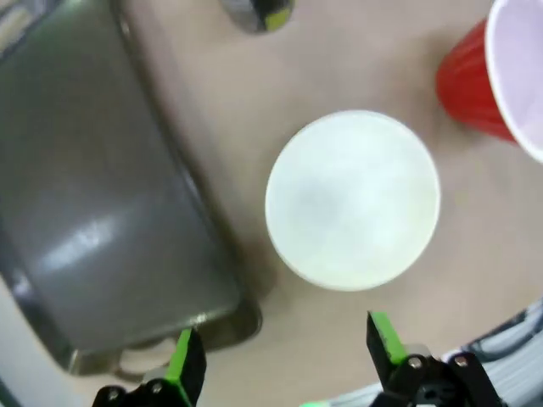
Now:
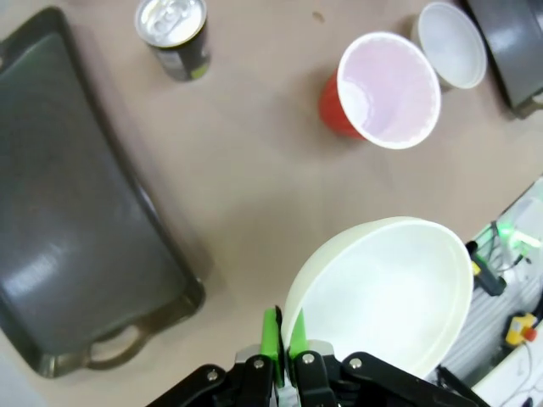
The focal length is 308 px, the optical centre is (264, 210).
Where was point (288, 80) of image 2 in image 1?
[396, 43]
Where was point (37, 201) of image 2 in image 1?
[62, 181]
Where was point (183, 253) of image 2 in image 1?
[242, 260]
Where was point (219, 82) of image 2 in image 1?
[304, 37]
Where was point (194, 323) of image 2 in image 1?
[247, 342]
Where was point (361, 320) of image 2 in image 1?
out of view
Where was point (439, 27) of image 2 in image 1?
out of view
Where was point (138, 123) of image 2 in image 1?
[191, 86]
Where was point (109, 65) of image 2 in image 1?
[154, 12]
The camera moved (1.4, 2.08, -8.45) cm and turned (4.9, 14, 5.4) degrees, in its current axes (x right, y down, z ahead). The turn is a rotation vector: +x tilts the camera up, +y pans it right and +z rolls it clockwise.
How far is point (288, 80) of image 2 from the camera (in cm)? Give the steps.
In image 1: (396, 43)
Lens distortion: too large to triangulate
Estimated depth ≈ 32.1 cm
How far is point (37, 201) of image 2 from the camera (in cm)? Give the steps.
In image 1: (62, 181)
Lens distortion: too large to triangulate
Estimated depth ≈ 26.0 cm
